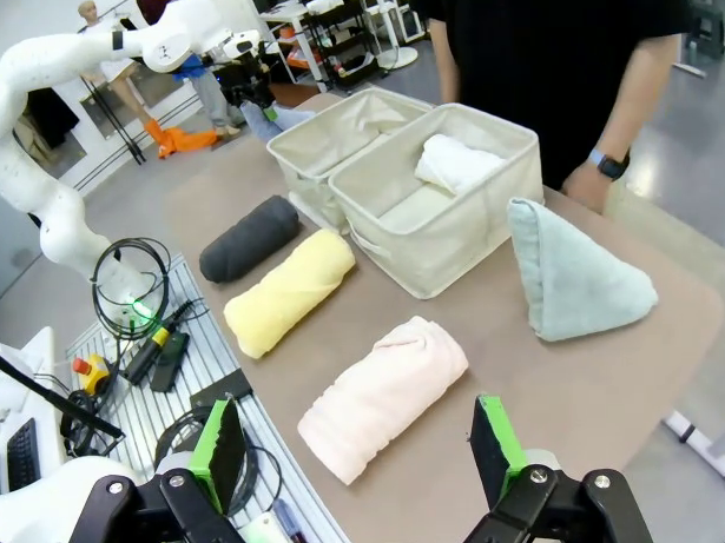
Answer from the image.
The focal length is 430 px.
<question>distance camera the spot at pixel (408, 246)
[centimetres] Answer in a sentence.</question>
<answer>The spot at pixel (408, 246) appears at a camera distance of 54.6 cm.</answer>
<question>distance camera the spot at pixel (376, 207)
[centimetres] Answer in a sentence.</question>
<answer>The spot at pixel (376, 207) appears at a camera distance of 76.1 cm.</answer>
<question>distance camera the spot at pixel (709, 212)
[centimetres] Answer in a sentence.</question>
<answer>The spot at pixel (709, 212) appears at a camera distance of 153.1 cm.</answer>
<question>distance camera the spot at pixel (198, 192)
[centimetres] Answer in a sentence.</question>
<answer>The spot at pixel (198, 192) appears at a camera distance of 108.0 cm.</answer>
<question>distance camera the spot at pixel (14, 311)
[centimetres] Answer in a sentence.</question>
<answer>The spot at pixel (14, 311) appears at a camera distance of 301.2 cm.</answer>
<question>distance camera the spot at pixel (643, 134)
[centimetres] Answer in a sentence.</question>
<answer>The spot at pixel (643, 134) appears at a camera distance of 197.8 cm.</answer>
